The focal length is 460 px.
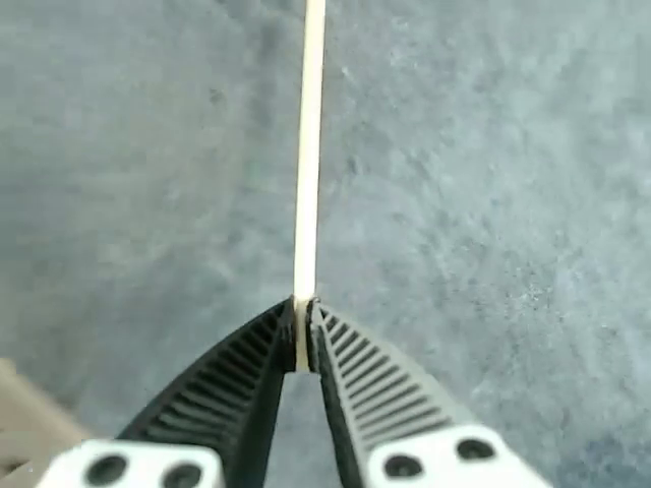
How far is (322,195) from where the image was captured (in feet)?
0.583

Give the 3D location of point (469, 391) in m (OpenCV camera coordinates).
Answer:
(0.057, 0.058, 0.180)

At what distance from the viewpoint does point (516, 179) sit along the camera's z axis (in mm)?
168

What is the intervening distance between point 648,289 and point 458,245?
7.0 cm

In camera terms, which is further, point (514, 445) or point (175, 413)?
point (514, 445)

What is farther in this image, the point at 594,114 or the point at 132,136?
the point at 132,136

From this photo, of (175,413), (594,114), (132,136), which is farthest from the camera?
(132,136)

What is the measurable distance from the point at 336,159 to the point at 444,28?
0.059 meters

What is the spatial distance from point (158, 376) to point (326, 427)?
74mm

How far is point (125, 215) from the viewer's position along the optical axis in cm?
18.9

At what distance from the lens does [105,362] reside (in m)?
0.197

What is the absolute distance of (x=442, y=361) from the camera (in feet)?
0.591

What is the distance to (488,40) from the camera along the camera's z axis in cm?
16.3

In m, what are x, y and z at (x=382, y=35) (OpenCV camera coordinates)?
(0.021, -0.076, 0.167)

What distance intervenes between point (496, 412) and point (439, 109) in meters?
0.118

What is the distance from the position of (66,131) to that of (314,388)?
0.145m

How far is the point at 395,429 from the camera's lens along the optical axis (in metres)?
0.083

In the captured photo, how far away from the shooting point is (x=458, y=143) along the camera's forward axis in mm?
168

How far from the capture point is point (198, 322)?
7.52 inches

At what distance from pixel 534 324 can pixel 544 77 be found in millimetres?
90

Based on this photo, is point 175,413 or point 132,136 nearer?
point 175,413

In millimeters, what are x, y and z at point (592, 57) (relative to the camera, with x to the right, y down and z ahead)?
(93, -65, 159)

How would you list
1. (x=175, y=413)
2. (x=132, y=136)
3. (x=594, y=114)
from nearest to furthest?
1. (x=175, y=413)
2. (x=594, y=114)
3. (x=132, y=136)
